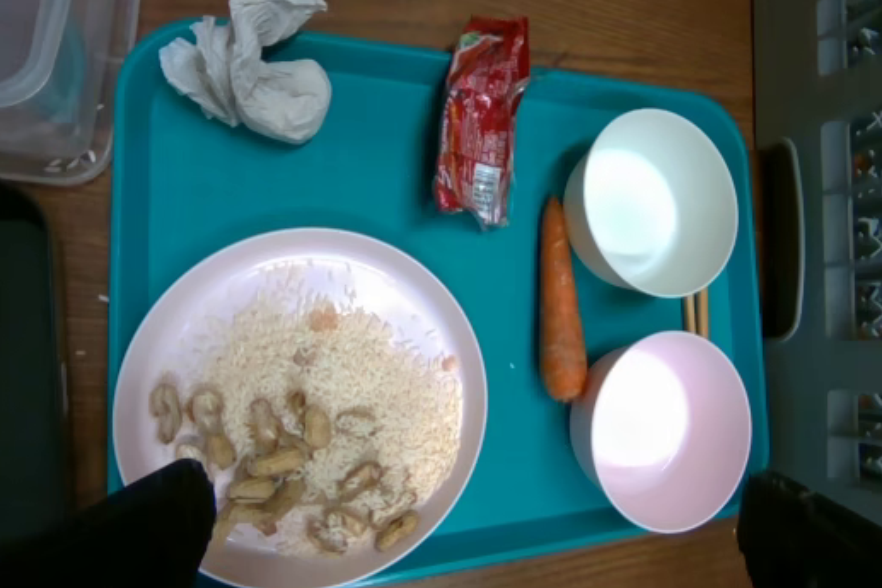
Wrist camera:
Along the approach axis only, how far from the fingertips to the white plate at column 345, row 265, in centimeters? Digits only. 21.0
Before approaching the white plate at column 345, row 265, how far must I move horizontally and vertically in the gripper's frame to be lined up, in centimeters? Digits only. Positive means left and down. [7.2, 4.7]
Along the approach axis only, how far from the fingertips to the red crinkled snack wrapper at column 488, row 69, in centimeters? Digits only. 29.3
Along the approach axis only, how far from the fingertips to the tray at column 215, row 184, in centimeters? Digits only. 22.2
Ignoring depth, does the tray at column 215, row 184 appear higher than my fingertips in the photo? Yep
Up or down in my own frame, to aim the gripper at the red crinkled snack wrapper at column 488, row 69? up
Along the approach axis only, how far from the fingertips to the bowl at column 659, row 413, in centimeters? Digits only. 22.8
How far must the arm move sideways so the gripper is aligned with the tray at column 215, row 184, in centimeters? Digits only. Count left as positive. 14.1
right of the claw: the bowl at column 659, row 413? Yep
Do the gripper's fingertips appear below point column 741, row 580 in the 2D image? Nope
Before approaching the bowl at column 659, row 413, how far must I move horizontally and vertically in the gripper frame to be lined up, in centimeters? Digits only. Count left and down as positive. [-12.2, 16.3]
